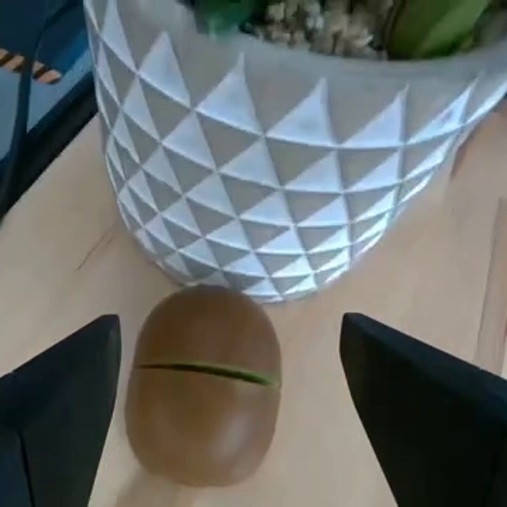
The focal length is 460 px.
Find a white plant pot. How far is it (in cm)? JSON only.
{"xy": [276, 145], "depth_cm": 11.3}
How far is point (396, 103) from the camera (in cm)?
9.9
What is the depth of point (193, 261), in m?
0.172
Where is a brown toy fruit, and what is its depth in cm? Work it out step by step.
Position in the image: (202, 409)
Opposite edges: (131, 377), (279, 395)
Size in the image = √((279 − 131)² + (395 − 377)²) = 149 px
Physical size ≈ 4.8 cm
Distance = focal length × physical size / size in the image = 460 × 4.8 / 149 = 14.8 cm
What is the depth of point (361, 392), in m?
0.095
